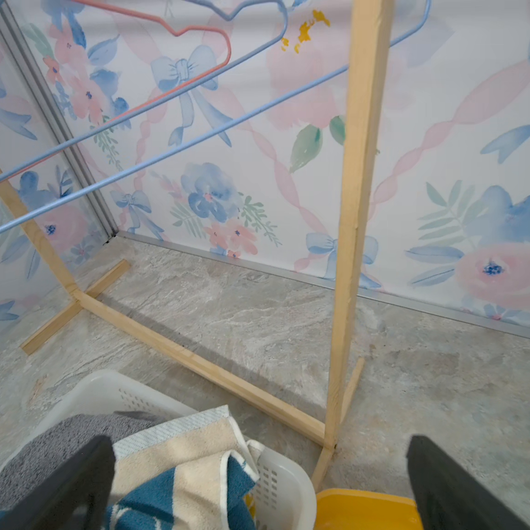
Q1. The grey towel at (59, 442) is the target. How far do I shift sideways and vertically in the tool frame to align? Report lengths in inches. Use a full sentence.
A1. The in-plane displacement from the gripper axis to the grey towel at (59, 442) amounts to 8.7 in left and 8.2 in down.

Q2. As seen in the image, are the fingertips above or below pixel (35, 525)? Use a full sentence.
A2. The fingertips appear above pixel (35, 525) in the image.

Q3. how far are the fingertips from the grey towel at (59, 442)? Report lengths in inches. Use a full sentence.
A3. The gap from the gripper tips to the grey towel is around 13.5 in.

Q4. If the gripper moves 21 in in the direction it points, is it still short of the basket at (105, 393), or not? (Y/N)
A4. N

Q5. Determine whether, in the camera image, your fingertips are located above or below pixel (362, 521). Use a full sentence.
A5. In the camera image, the fingertips are above pixel (362, 521).

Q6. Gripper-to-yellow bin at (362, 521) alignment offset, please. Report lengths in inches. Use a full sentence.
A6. Lining the jaws up with the yellow bin requires a translation of 4.5 in right and 12.5 in down.

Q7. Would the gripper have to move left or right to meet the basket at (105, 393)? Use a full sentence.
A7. Aligning the TCP with the basket at (105, 393) requires a shift to the left.

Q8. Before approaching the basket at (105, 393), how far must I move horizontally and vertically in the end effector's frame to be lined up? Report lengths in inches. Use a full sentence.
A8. To line the gripper up with the basket at (105, 393) in its own frame, it should move 9.1 in left and 9.9 in down.

